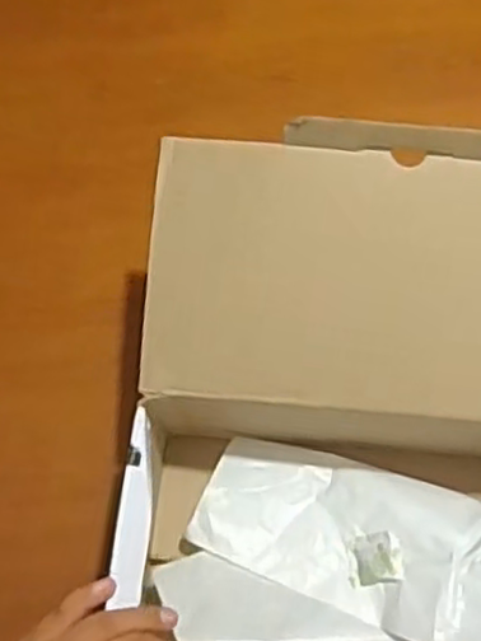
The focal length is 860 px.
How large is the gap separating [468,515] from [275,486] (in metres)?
0.120

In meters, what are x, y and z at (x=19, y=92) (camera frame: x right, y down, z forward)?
(-0.164, -0.171, 0.664)

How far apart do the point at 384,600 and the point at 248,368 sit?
158 mm

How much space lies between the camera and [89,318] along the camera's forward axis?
60.2 cm

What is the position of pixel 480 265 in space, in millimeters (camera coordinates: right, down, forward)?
(136, -31, 474)

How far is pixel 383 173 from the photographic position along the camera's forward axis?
1.550ft

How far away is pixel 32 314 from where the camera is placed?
0.607 metres

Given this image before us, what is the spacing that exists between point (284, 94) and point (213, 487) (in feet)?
1.002

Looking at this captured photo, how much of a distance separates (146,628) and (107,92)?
39.8 cm

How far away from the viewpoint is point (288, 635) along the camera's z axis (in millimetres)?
490

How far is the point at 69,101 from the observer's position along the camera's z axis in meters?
0.660

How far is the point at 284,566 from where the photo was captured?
1.680 ft

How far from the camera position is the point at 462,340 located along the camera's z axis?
1.577 feet

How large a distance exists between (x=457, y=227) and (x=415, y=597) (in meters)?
0.214

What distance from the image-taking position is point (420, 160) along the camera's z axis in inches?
18.44

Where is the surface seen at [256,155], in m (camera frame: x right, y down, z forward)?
(0.010, -0.090, 0.474)

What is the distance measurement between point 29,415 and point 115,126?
0.224m

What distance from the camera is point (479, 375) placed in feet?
1.575
